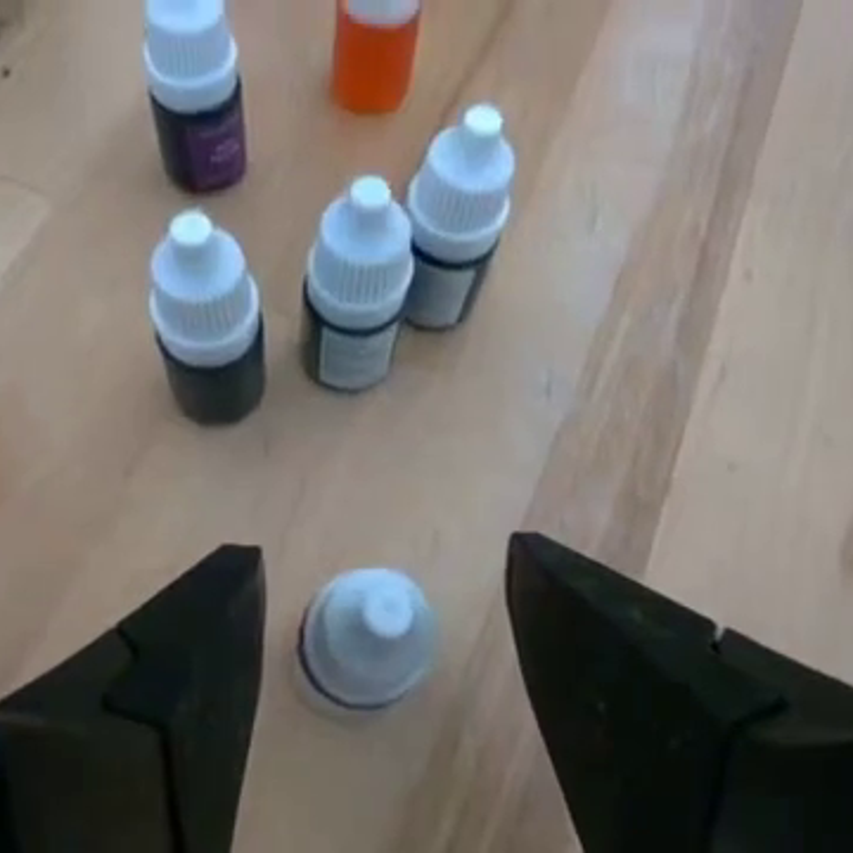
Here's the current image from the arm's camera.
Question: How should I move — left/right, up/down — so the gripper aims at the white-capped bottle?
Answer: Left by 0.4 centimetres; down by 0.2 centimetres

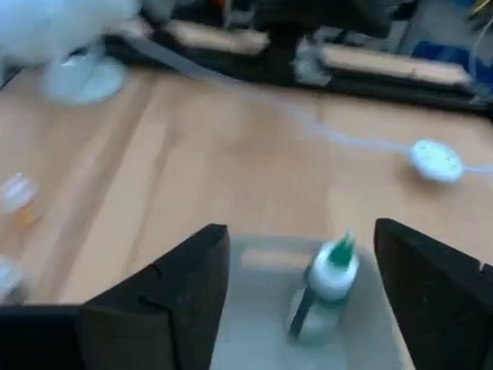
Question: How should I move — left/right, up/down — so the gripper aims at the bottle at pixel (322, 284)?
Answer: Right by 2.4 centimetres; down by 9.4 centimetres

